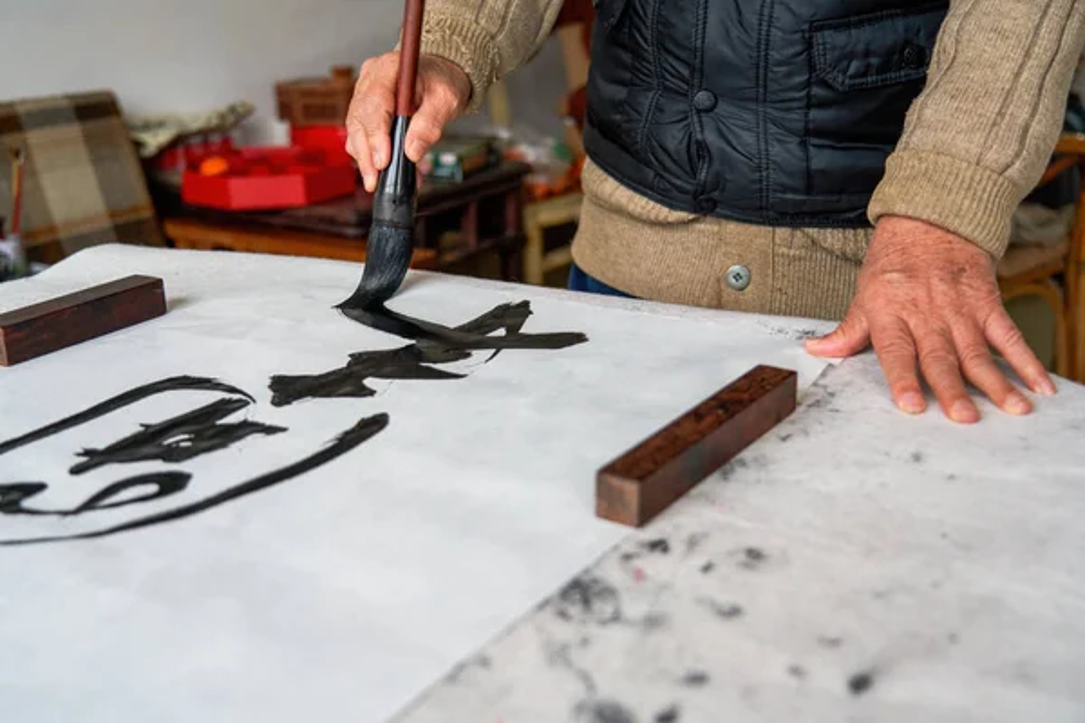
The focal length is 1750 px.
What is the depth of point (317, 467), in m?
1.178
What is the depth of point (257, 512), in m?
1.121
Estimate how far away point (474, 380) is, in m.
1.322
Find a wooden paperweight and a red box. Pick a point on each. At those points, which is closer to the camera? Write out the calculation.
Wooden paperweight: pixel (693, 447), depth ≈ 113.2 cm
Red box: pixel (268, 179), depth ≈ 257.2 cm
Depths: 113.2 < 257.2
Closer: wooden paperweight
